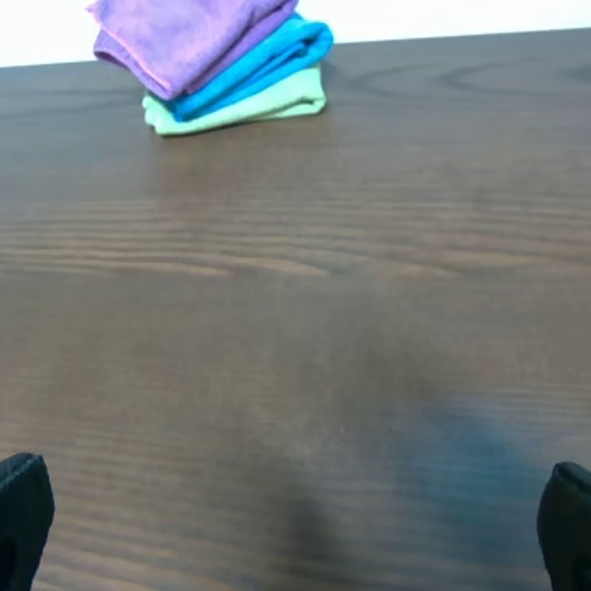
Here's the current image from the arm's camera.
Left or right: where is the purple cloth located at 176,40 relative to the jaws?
left
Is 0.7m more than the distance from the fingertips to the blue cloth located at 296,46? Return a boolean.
true
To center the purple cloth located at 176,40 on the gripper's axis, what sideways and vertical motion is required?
left by 91mm, up by 69mm
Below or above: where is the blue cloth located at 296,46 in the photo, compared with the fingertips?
above
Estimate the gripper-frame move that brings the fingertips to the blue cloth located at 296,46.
right by 4mm, up by 64mm, forward by 420mm
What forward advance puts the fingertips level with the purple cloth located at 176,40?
395mm
